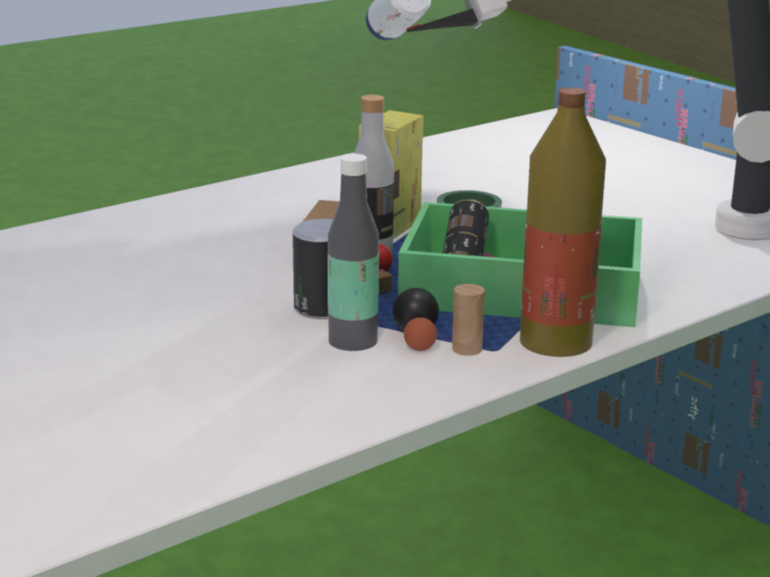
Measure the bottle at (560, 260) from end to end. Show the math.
Physical span ≈ 31.7 cm
Opposite edges: (553, 356), (573, 88)
Apparent span = √((573 - 553)² + (356 - 88)²) = 269 px
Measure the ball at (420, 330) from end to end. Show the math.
Physical span ≈ 3.8 cm
Opposite edges: (420, 318), (420, 350)
Apparent span = 350 - 318 = 32 px
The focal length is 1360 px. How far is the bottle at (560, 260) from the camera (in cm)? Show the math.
Depth = focal length × physical span / apparent span = 1360 × 31.7 / 269 = 160.3 cm
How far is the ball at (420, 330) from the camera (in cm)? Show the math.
Depth = focal length × physical span / apparent span = 1360 × 3.8 / 32 = 161.5 cm
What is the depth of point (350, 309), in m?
1.59
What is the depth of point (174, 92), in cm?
531.1
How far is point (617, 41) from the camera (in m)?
6.20
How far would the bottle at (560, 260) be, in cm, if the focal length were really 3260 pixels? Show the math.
Depth = focal length × physical span / apparent span = 3260 × 31.7 / 269 = 384.2 cm
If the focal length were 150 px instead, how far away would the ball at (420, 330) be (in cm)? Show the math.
Depth = focal length × physical span / apparent span = 150 × 3.8 / 32 = 17.8 cm
